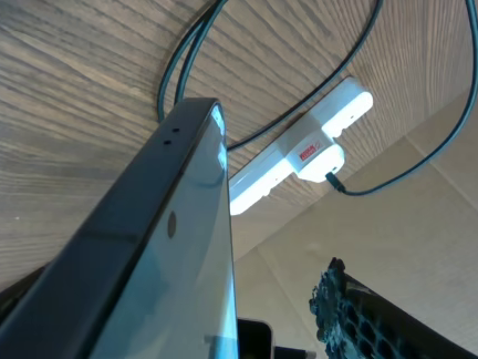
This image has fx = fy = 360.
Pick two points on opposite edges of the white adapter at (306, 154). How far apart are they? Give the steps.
Physical span ≈ 20.0 cm
Endpoints: (239, 213), (372, 97)
Span in pixels = √((372 − 239)² + (213 − 97)²) = 176 px
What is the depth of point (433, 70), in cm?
47.4
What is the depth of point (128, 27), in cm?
18.9
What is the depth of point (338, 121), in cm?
37.7
